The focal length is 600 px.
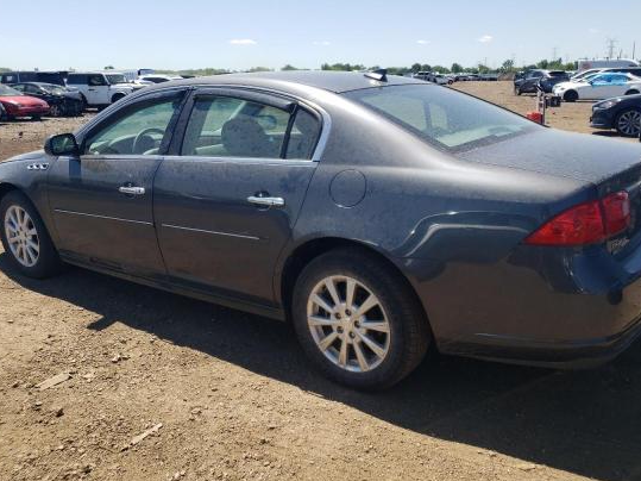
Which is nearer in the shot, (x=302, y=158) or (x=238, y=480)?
(x=238, y=480)

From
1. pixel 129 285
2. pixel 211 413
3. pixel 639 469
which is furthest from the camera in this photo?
pixel 129 285

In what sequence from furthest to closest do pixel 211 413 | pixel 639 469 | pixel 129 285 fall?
pixel 129 285, pixel 211 413, pixel 639 469

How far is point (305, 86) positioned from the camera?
3369mm

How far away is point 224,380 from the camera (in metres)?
3.31

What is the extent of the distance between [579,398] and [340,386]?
1.20 m

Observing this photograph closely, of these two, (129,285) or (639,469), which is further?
(129,285)

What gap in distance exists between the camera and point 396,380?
297 centimetres

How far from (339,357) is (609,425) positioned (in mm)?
1308

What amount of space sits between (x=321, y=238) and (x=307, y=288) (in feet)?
0.96

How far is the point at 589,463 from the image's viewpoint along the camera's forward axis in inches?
98.9

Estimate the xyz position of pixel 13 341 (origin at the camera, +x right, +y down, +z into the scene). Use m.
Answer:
(-1.96, 0.64, 3.86)

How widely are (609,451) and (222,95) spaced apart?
2740 millimetres

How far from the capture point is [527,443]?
2.67 metres

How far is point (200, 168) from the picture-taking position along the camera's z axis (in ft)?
11.5

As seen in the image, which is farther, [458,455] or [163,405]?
[163,405]

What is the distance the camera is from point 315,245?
308 cm

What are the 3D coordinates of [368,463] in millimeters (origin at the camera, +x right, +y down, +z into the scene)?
(204, 957, 2580)

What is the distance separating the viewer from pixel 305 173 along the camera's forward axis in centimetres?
308

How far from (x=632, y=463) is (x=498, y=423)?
1.87 ft

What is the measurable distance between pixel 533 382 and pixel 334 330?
42.5 inches

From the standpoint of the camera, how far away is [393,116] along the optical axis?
123 inches

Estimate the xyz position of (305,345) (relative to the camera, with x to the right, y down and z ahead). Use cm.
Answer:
(-8, 57, 327)
